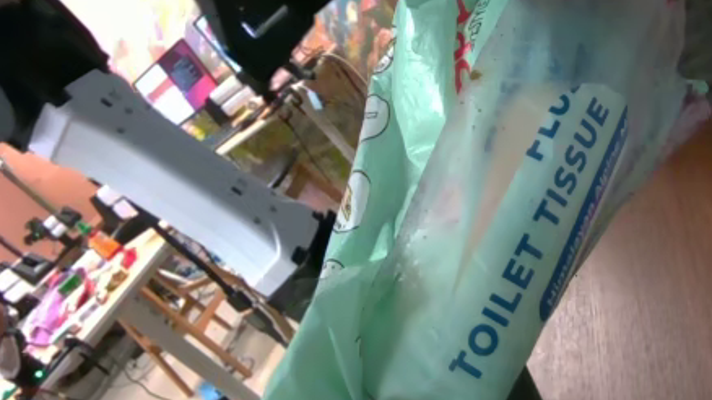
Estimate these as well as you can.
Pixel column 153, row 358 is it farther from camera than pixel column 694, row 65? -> Yes
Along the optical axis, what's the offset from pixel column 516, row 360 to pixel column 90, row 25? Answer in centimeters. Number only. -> 285.9
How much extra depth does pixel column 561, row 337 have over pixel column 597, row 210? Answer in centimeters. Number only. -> 33.1
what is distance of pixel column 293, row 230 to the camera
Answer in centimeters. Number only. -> 42.0
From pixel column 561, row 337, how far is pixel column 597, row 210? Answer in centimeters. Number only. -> 37.0
